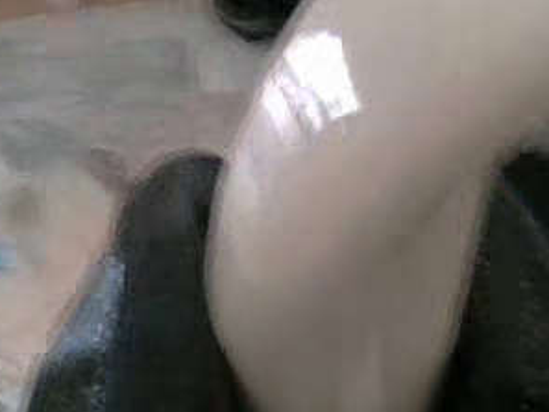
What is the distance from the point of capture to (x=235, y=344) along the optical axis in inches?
2.42

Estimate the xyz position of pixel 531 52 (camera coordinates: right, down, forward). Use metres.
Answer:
(0.024, -0.015, 0.072)

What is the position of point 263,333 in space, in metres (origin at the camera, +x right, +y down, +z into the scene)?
(-0.001, 0.010, 0.060)

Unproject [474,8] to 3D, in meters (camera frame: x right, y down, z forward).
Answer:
(0.019, -0.019, 0.073)

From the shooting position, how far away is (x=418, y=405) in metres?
0.07

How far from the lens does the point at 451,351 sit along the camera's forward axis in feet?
0.21

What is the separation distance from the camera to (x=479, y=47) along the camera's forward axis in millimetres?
74

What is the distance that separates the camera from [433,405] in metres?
0.07

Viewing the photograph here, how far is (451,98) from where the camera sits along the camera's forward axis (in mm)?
77

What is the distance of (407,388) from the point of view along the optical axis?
6.6 centimetres

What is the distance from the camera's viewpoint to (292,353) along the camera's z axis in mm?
61

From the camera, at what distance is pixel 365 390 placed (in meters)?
0.06
